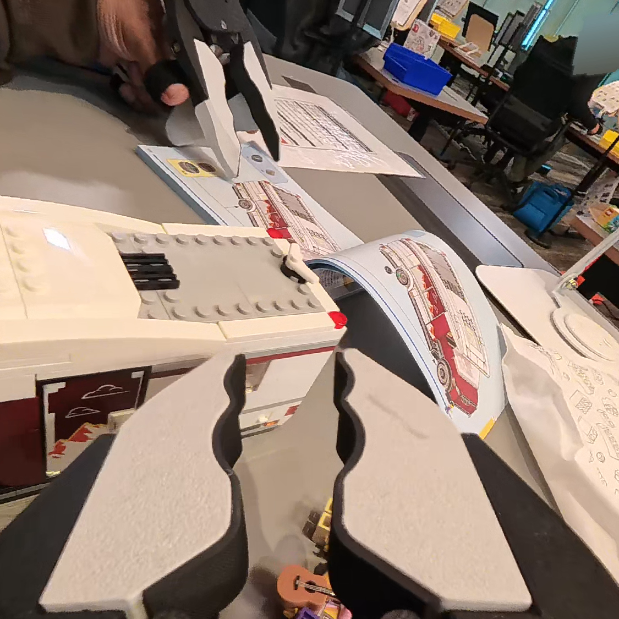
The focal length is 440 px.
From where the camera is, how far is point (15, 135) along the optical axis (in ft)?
1.07

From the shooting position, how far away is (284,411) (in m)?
0.20

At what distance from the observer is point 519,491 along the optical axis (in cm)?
7.7

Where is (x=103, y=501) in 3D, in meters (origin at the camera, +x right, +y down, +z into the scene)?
(-0.037, 0.035, 0.072)

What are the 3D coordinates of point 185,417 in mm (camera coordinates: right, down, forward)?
(-28, 25, 95)

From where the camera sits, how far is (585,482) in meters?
0.24

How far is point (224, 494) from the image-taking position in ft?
0.24

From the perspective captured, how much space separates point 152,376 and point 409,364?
0.21 metres

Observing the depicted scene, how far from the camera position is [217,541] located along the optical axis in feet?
0.21

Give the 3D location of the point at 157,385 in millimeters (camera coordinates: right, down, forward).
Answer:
(-52, 28, 145)

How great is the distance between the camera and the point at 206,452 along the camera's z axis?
85 millimetres

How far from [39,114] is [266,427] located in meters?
0.31

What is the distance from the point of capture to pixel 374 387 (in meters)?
0.11

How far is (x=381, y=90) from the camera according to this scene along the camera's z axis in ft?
10.06
